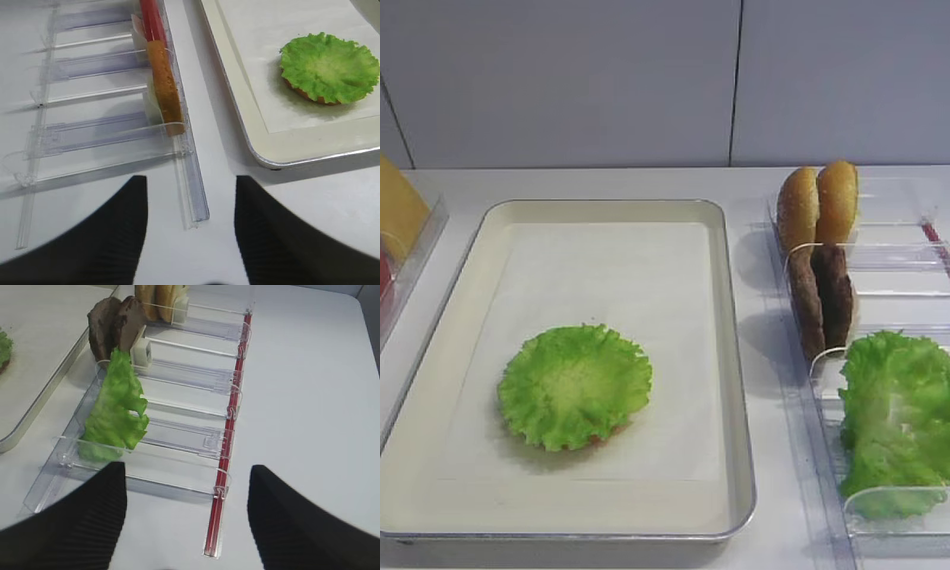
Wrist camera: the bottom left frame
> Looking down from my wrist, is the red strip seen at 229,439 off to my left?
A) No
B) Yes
A
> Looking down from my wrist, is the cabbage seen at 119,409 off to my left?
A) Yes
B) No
A
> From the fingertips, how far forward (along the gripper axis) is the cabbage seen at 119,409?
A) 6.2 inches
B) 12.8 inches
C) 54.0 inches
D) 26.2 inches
A
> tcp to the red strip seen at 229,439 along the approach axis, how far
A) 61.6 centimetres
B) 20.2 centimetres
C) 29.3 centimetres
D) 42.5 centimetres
B
